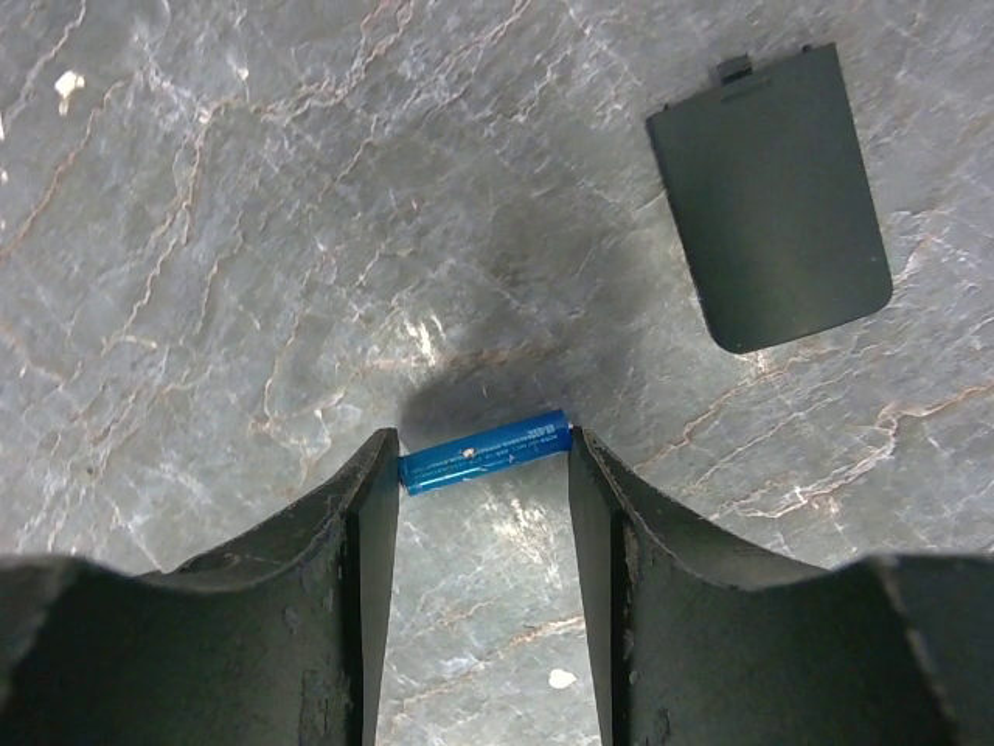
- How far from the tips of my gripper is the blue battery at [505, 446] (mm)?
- Approximately 8 millimeters
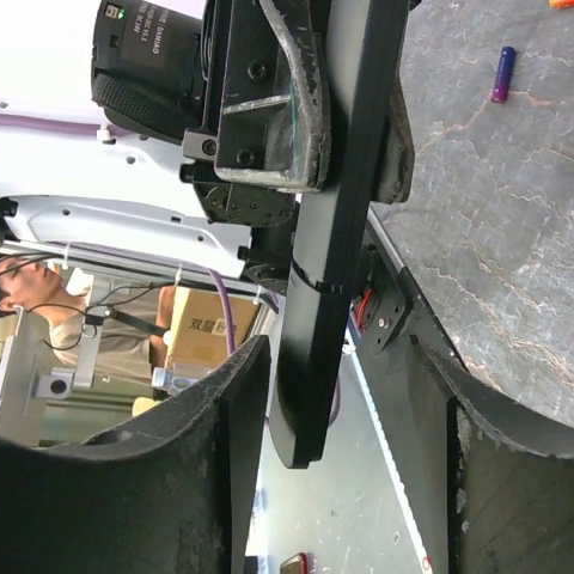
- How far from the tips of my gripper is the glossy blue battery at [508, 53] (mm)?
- Approximately 326 millimeters
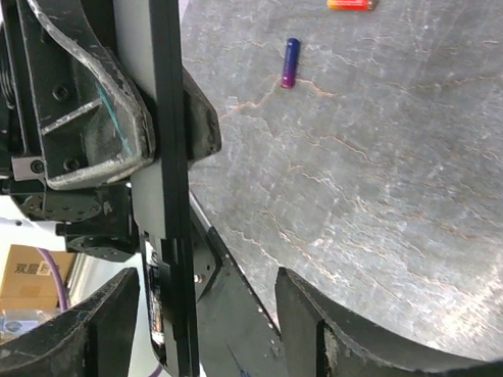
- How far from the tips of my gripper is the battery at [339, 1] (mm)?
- Approximately 274 millimeters
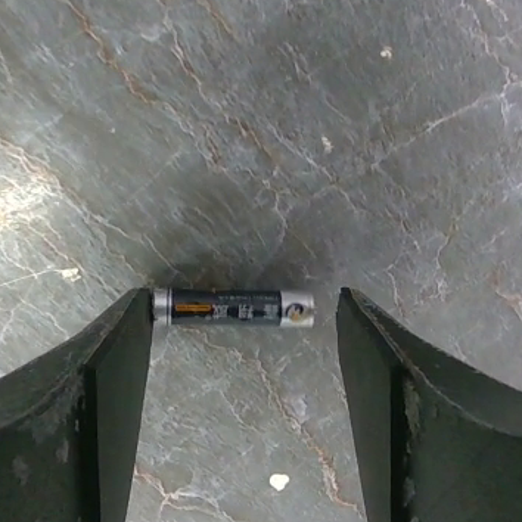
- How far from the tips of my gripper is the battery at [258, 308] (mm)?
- Approximately 5 millimeters
